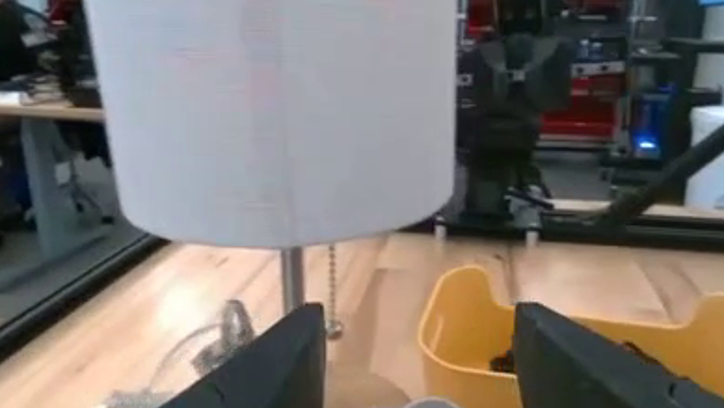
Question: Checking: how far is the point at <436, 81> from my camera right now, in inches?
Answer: roughly 9.6 in

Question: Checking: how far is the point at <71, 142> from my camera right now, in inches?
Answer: roughly 108.1 in

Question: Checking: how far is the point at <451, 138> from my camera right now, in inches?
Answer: roughly 10.5 in

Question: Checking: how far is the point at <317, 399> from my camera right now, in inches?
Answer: roughly 3.7 in

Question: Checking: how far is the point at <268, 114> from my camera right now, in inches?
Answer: roughly 8.5 in

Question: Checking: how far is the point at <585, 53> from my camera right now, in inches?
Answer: roughly 21.3 in

